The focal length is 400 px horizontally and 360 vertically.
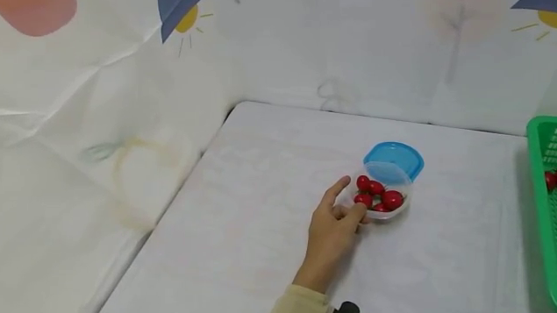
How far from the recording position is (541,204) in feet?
1.617

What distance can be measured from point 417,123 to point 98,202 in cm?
55.6

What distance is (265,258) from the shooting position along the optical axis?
0.633 meters

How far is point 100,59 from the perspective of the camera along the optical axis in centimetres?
51.5

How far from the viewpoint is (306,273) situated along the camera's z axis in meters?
0.512

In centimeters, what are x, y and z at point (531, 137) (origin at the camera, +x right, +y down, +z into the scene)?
(39.4, -3.0, 56.8)

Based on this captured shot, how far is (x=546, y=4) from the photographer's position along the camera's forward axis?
47.8cm

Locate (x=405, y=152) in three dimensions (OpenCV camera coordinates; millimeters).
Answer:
(236, -7, 721)

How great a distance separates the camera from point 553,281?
0.440 metres

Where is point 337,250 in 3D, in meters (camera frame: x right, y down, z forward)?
(0.077, 0.132, 0.517)

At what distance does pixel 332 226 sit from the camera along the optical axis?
54.2 cm

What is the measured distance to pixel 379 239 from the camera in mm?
625

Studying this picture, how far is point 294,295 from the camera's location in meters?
0.496

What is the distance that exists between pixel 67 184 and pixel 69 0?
23.7 cm
